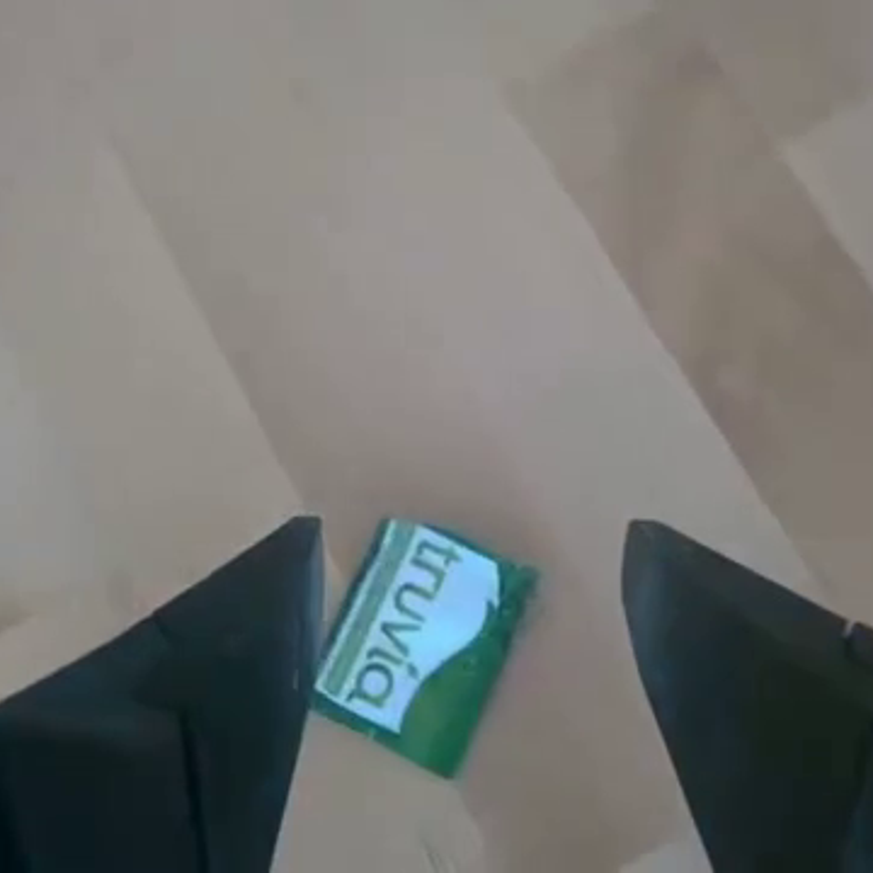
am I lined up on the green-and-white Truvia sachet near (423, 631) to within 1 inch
no

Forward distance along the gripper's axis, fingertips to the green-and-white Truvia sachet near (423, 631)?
2.2 inches

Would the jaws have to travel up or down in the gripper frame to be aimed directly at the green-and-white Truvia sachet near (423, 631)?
down

